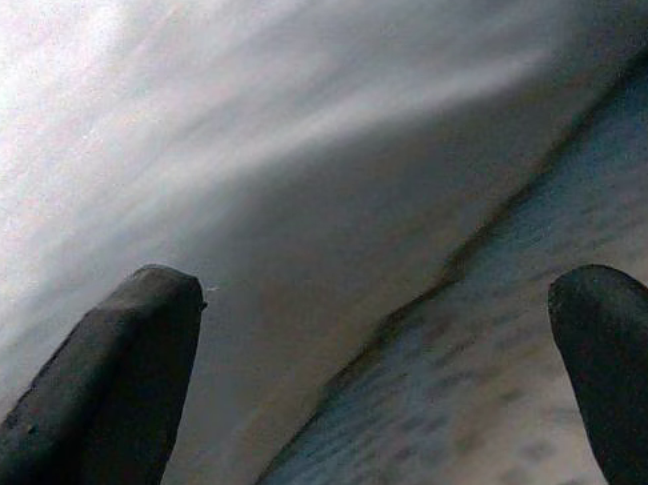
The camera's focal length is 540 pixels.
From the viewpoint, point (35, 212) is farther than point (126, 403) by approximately 62 mm.
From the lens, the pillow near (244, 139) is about 149 mm away.
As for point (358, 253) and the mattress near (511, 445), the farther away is the mattress near (511, 445).
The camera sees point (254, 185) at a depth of 145 mm.
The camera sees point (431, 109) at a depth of 180 mm.
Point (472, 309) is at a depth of 266 mm.
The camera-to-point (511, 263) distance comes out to 281 mm.
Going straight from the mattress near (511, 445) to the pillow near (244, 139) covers 171 mm.
